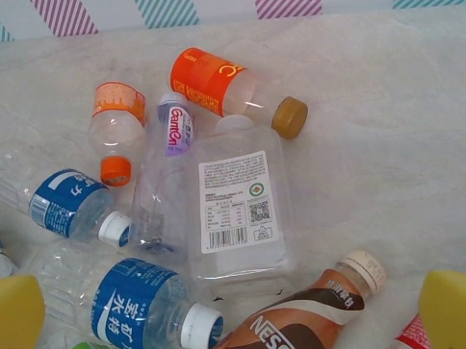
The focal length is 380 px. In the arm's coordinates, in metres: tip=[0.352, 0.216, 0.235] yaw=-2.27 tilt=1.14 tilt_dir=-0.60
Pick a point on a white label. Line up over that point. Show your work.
White label: pixel (238, 202)
Going straight down, the gripper lands: below the picture
Offset right in the picture ≈ -0.030 m
Offset up in the picture ≈ 0.128 m
Picture right, in the arm's axes = (cos(yaw), sin(yaw)) = (cos(-2.27), sin(-2.27)) = (-0.644, -0.765)
Picture up, in the arm's axes = (-sin(yaw), cos(yaw)) = (0.765, -0.644)
Move = offset right × picture right + offset up × picture up = -0.030 × (-0.644, -0.765) + 0.128 × (0.765, -0.644) = (0.117, -0.059) m
New position = tip + move = (0.352, 0.216) + (0.117, -0.059) = (0.469, 0.157) m
Length of the move = √(0.117² + (-0.059)²) = 0.131 m
Lined up before moving (within 0.02 m)? 0.131 ≥ 0.02, so no
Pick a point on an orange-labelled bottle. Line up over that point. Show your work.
Orange-labelled bottle: pixel (219, 84)
Going straight down, the gripper lands: below the picture
Offset right in the picture ≈ -0.043 m
Offset up in the picture ≈ 0.263 m
Picture right, in the arm's axes = (cos(yaw), sin(yaw)) = (cos(-2.27), sin(-2.27)) = (-0.644, -0.765)
Picture up, in the arm's axes = (-sin(yaw), cos(yaw)) = (0.765, -0.644)
Move = offset right × picture right + offset up × picture up = -0.043 × (-0.644, -0.765) + 0.263 × (0.765, -0.644) = (0.229, -0.136) m
New position = tip + move = (0.352, 0.216) + (0.229, -0.136) = (0.581, 0.080) m
Length of the move = √(0.229² + (-0.136)²) = 0.266 m
Lined up before moving (within 0.02 m)? 0.266 ≥ 0.02, so no
